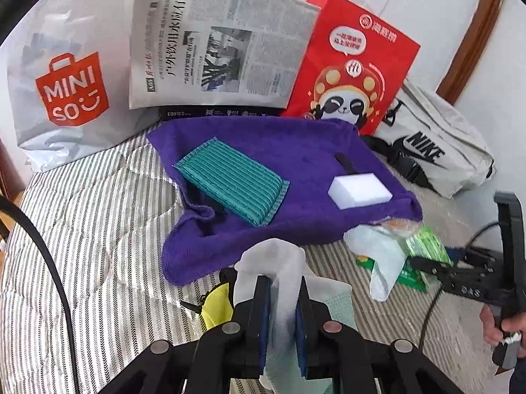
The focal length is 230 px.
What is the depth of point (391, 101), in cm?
40.8
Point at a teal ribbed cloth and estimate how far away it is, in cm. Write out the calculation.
Pixel: (233, 179)
Opposite edges: (190, 151), (278, 208)
Apparent size = sqrt((278 - 190)**2 + (208 - 151)**2) = 105 px
True size ~ 12.2 cm
Distance from the camera = focal length * true size / apparent size = 230 * 12.2 / 105 = 26.7 cm
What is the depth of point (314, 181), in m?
0.328
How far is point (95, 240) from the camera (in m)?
0.185
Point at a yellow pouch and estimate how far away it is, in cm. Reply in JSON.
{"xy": [217, 310], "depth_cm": 16.1}
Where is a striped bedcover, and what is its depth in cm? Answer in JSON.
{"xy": [104, 211], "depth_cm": 20.6}
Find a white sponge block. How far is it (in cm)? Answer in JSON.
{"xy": [361, 189], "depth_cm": 29.7}
